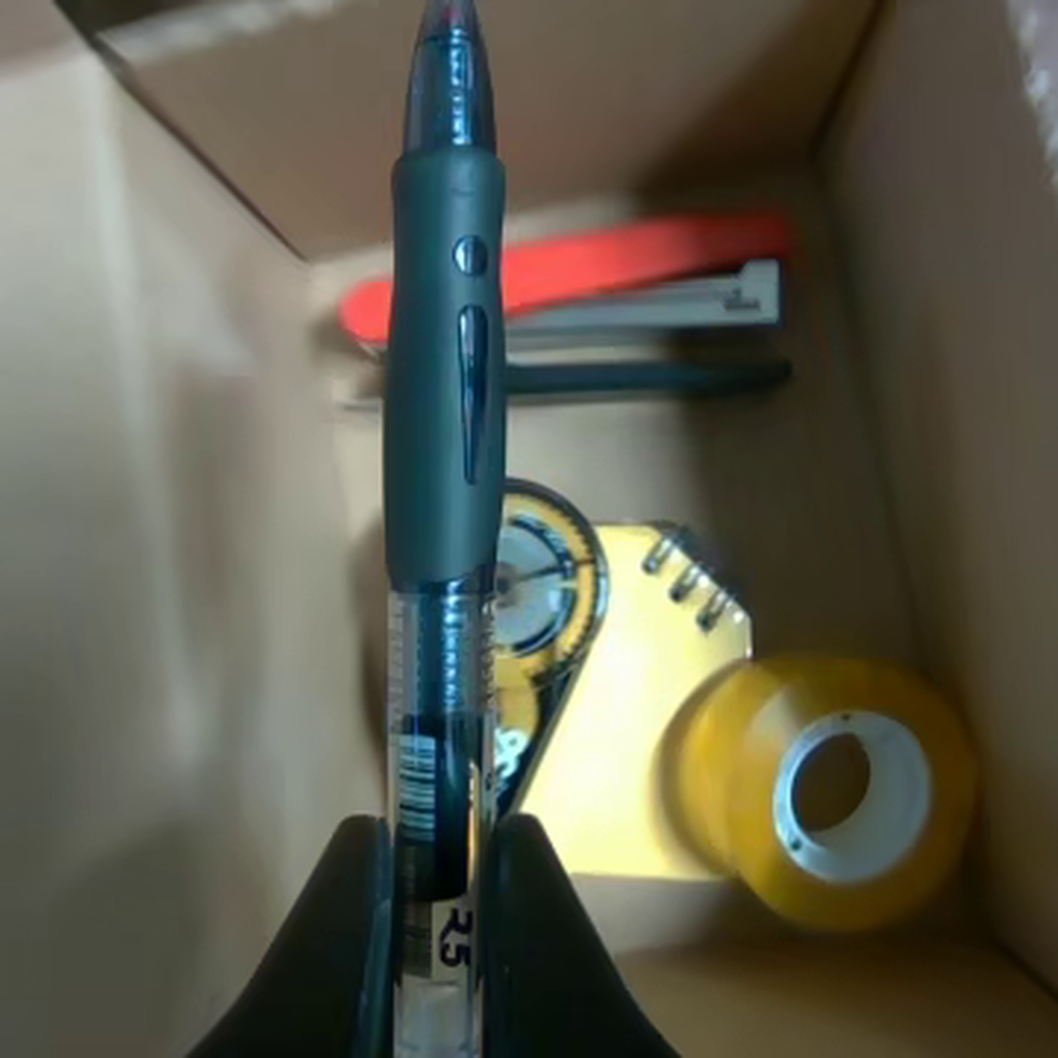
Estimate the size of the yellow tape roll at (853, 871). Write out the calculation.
Real span ≈ 6.0 cm
Edges: (671, 794), (974, 794)
Apparent span = 974 - 671 = 303 px
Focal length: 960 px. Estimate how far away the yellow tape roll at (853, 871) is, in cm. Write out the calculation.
Depth = focal length · real span / apparent span = 960 · 6.0 / 303 = 19.0 cm
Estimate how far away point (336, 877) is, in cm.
7.8
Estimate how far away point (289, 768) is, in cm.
18.8
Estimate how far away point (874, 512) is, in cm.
21.9
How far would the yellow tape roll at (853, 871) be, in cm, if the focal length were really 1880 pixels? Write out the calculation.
Depth = focal length · real span / apparent span = 1880 · 6.0 / 303 = 37.2 cm
